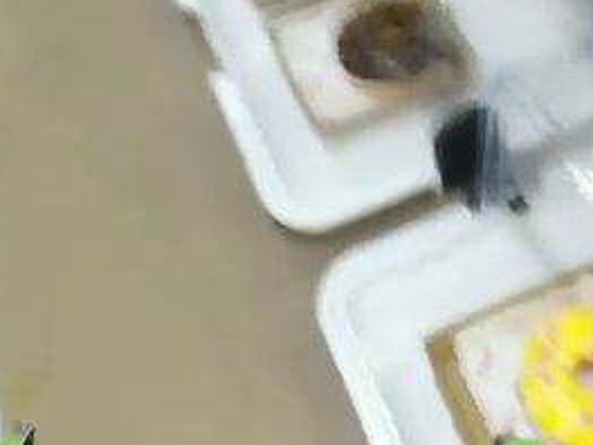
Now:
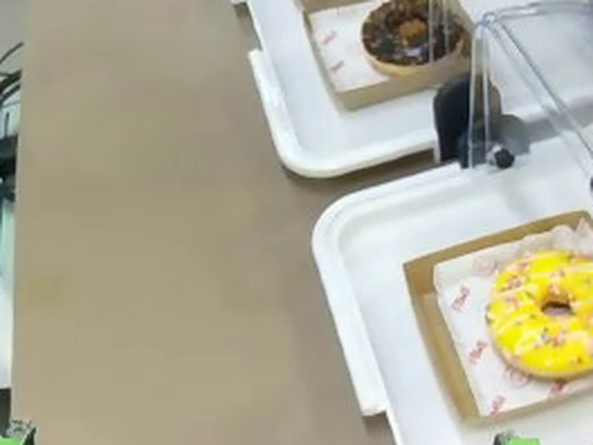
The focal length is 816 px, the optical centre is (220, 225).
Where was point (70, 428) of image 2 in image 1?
out of view
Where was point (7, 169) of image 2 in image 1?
out of view
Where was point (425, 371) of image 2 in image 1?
out of view
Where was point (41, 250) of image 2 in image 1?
[18, 335]
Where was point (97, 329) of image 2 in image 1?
[95, 426]
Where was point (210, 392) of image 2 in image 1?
out of view
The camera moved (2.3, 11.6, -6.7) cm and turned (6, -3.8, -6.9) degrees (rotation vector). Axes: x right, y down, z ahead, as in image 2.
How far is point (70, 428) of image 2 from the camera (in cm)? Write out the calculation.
In image 1: out of view, so can't triangulate
Depth: about 58.5 cm
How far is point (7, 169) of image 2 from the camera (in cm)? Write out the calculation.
In image 1: out of view, so can't triangulate
Depth: about 99.2 cm
